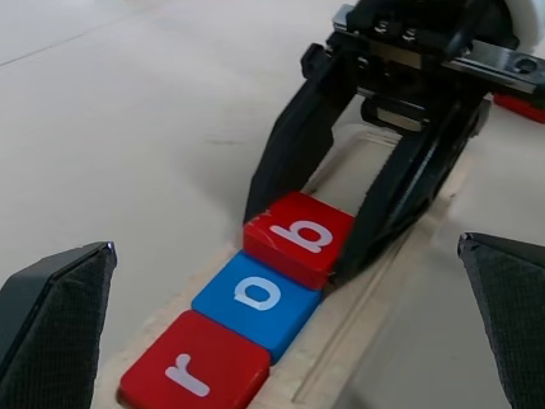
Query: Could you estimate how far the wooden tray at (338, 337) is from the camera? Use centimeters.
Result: 14.8 centimeters
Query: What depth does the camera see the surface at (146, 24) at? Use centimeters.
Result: 35.1 centimeters
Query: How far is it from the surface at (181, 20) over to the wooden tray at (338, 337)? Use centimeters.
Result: 28.1 centimeters
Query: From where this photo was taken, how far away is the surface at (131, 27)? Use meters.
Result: 0.349 meters
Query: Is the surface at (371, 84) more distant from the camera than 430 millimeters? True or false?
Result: false
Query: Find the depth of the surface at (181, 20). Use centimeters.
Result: 35.6 centimeters
